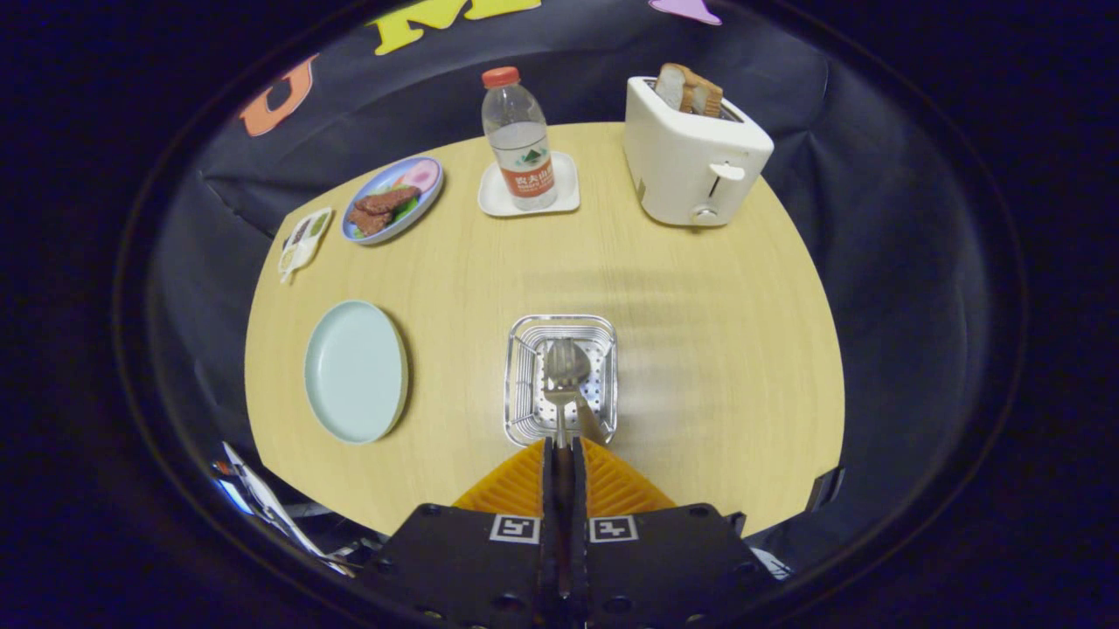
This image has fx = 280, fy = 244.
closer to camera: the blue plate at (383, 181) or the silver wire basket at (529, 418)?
silver wire basket
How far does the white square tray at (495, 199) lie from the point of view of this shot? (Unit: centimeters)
36
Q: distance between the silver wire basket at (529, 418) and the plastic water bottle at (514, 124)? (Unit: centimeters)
33
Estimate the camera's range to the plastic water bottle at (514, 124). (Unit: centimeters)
19
